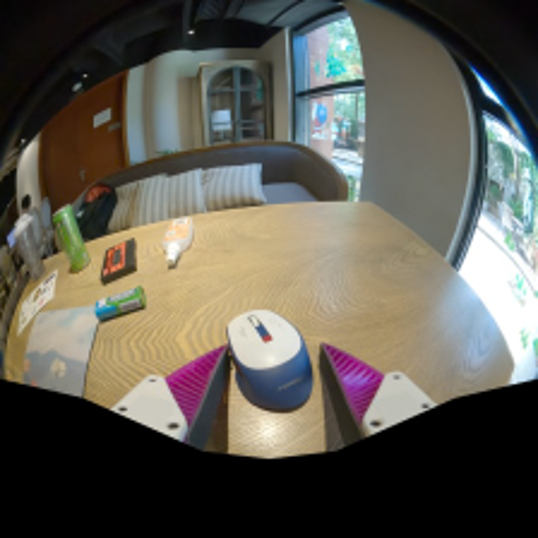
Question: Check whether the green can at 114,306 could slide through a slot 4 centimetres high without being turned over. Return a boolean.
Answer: true

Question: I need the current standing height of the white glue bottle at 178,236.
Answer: around 2.4 centimetres

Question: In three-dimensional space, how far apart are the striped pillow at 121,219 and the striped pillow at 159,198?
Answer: around 30.0 centimetres

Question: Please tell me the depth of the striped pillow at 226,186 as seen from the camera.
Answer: around 106.0 centimetres

